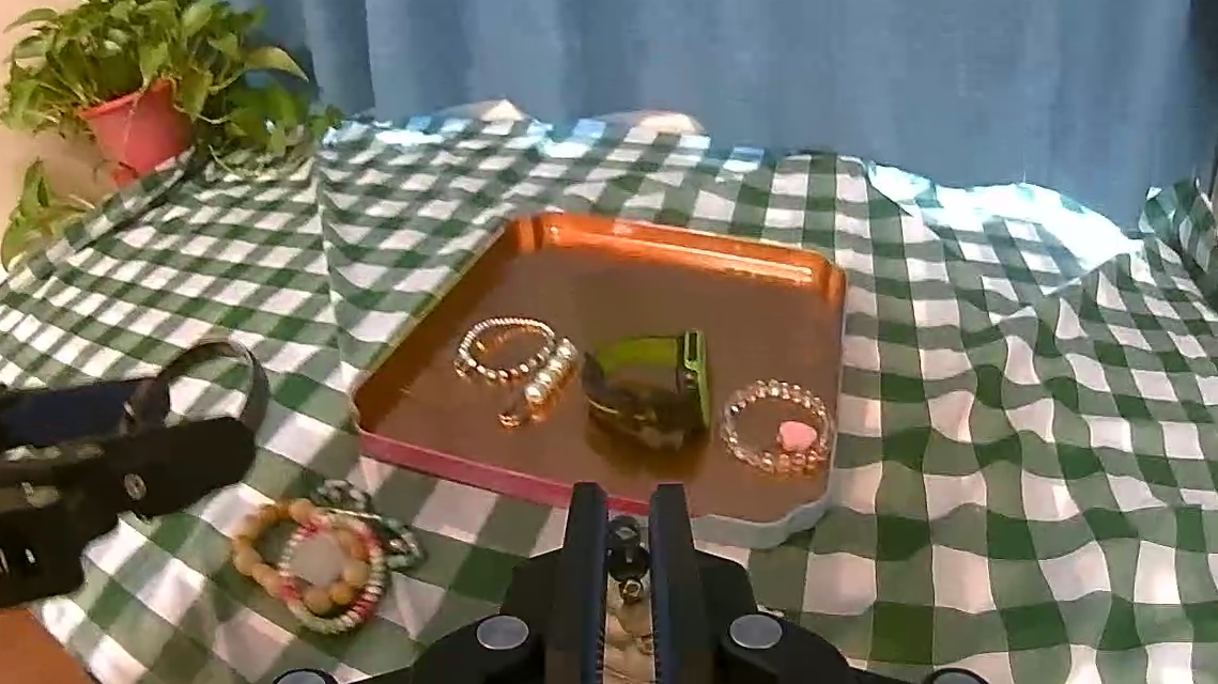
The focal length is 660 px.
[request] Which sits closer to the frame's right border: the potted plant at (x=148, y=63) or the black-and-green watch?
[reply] The black-and-green watch
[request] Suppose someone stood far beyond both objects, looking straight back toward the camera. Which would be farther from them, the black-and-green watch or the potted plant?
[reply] The black-and-green watch
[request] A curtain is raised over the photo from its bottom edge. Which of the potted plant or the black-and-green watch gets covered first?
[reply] The black-and-green watch
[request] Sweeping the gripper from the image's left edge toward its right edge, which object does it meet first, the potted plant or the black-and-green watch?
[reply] The potted plant
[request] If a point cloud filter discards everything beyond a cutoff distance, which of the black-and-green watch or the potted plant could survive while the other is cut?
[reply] The black-and-green watch
